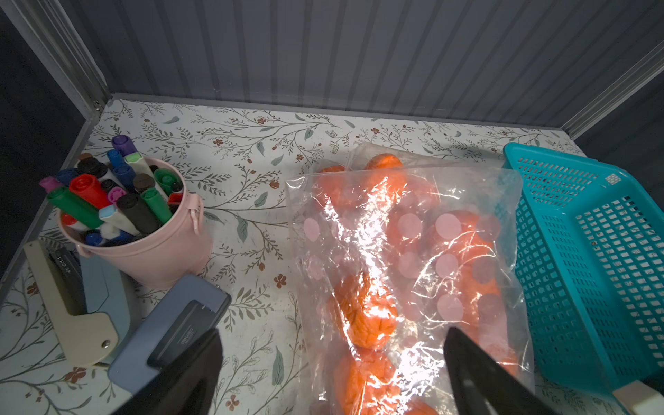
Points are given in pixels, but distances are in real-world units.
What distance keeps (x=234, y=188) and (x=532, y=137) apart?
0.751 meters

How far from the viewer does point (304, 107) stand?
533mm

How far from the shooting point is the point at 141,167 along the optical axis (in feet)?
0.684

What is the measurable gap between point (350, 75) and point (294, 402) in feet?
1.709

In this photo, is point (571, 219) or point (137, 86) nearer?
point (137, 86)

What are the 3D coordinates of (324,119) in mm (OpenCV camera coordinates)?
(-16, -173, 491)

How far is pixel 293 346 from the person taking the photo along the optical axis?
0.275m

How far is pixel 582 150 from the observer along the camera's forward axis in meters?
0.702

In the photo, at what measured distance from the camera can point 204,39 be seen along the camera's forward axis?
0.397 m

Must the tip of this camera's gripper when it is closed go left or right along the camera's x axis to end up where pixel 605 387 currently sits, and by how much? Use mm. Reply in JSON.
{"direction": "right", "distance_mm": 273}

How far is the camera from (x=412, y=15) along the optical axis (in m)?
0.416

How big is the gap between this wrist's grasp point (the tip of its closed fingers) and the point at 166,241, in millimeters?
194

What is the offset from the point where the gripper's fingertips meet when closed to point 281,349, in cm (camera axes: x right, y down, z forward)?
(-5.9, 10.5, 17.6)

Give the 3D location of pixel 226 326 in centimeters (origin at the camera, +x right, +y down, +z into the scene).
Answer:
(-12.4, 13.1, 27.2)

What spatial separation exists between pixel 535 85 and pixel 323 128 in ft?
1.816

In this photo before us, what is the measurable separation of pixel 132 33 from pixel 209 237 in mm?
348

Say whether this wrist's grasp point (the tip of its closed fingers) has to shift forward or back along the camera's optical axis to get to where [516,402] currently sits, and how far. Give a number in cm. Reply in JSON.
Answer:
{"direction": "back", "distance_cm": 3.5}

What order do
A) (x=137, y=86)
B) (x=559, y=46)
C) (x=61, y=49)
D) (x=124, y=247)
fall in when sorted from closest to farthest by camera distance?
(x=124, y=247) → (x=61, y=49) → (x=137, y=86) → (x=559, y=46)

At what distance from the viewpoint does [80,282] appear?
0.792 ft

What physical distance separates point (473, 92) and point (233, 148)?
0.572m

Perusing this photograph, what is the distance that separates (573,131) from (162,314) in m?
1.067

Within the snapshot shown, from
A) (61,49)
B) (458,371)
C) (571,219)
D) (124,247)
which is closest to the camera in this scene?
(458,371)

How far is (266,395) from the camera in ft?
0.812

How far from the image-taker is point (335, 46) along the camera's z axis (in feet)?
1.436

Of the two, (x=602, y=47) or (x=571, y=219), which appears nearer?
(x=571, y=219)

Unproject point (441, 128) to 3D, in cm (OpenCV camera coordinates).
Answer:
(26.4, -17.7, 56.1)

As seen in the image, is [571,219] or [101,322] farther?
[571,219]
